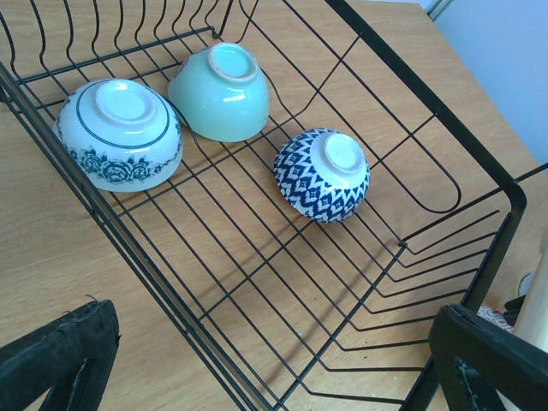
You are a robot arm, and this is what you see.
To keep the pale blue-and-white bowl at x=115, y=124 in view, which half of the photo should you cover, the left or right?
right
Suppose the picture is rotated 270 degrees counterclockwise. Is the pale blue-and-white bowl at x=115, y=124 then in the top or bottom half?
top
